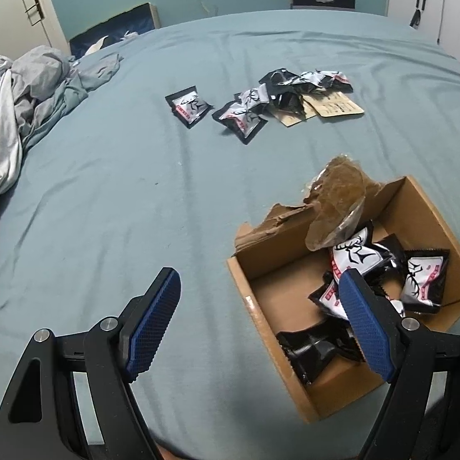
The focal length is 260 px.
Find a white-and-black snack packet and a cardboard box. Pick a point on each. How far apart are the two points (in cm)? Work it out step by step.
White-and-black snack packet: pixel (234, 116), depth ~ 33.3 cm
Cardboard box: pixel (273, 268), depth ~ 23.6 cm
Gap across the image ~ 18.4 cm
Depth gap = 33.3 - 23.6 = 9.7 cm
Distance = sqrt(gap across the image**2 + depth gap**2) = sqrt(18.4**2 + 9.7**2) = 20.8 cm
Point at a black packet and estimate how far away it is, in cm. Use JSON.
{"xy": [190, 109], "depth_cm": 37.0}
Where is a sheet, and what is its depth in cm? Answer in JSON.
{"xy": [122, 193], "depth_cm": 30.5}
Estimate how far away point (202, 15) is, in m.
1.357
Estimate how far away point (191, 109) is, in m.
0.371
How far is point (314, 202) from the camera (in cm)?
18.1
